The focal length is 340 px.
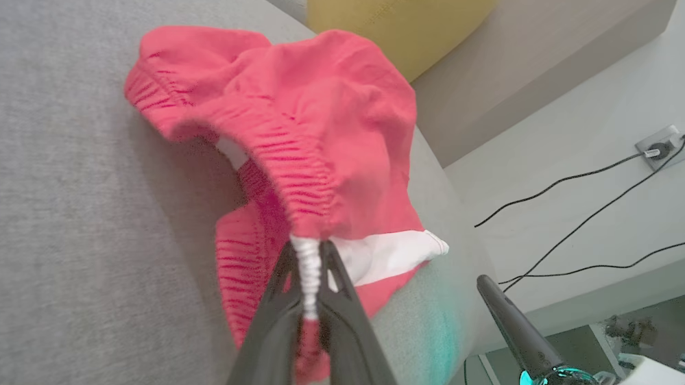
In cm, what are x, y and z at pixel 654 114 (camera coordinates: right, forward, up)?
(80.7, 93.0, 20.1)

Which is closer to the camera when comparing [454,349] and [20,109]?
[20,109]

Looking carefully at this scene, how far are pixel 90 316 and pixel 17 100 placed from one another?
91 millimetres

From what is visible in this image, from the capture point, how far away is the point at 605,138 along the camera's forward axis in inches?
38.68

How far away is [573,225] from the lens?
3.304 feet

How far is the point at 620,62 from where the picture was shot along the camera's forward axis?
0.977m

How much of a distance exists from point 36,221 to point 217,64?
10.5 centimetres

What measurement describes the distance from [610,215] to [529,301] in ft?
1.069

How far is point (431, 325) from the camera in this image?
323mm

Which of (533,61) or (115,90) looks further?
(533,61)

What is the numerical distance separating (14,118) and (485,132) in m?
1.067

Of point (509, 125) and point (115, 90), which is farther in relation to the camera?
point (509, 125)

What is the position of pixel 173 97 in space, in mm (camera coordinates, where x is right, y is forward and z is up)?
(-71, 137, 40)

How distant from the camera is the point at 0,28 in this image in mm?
128

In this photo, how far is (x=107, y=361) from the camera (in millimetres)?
104

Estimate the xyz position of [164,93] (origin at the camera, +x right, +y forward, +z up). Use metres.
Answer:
(-0.075, 0.137, 0.042)

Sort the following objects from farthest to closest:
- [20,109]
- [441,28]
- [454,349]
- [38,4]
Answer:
[441,28]
[454,349]
[38,4]
[20,109]

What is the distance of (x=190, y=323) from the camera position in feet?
0.439

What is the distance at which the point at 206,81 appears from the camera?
0.147 m

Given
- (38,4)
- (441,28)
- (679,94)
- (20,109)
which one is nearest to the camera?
(20,109)

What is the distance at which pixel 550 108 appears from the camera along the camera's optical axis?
1.055 meters

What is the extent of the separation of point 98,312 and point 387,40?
30.33 inches

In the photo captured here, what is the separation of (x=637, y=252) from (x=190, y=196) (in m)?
1.163
